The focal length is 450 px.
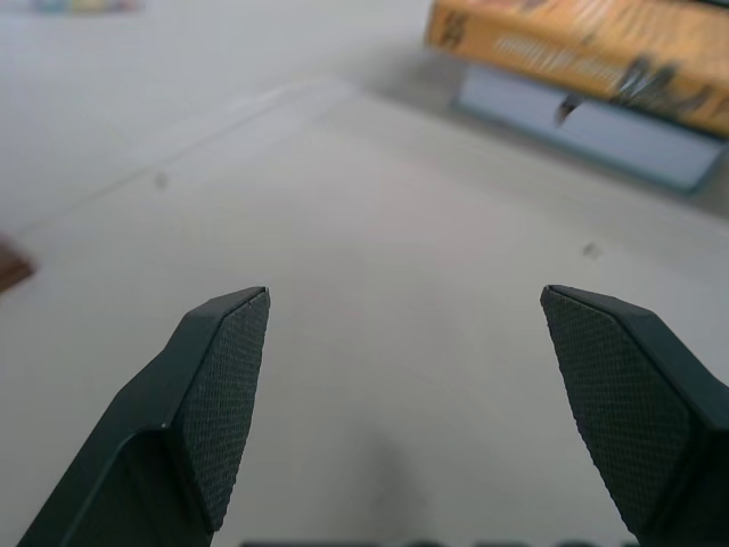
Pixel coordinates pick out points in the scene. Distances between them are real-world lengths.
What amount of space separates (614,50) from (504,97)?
65 mm

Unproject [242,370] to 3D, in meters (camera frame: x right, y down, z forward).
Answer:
(-0.023, 0.018, 0.083)

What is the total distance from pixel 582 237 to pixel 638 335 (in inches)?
6.47

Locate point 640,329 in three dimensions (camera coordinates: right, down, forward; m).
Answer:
(0.045, 0.009, 0.073)

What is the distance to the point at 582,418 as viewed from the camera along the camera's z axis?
0.274ft

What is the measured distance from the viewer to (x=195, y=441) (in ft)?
0.204

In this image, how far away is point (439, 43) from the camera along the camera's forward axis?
28.8cm

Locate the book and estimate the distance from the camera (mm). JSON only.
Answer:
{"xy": [592, 47], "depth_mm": 249}

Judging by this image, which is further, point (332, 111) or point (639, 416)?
point (332, 111)

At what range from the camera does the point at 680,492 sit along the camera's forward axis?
0.061 meters

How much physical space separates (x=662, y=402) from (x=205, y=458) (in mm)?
66

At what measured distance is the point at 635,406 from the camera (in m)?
0.069

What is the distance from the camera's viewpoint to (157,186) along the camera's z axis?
21.4 cm

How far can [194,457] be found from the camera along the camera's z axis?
0.202ft

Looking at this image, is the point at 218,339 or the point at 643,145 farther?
the point at 643,145

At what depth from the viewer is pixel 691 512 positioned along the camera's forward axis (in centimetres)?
6.0

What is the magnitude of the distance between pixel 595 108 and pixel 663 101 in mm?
34
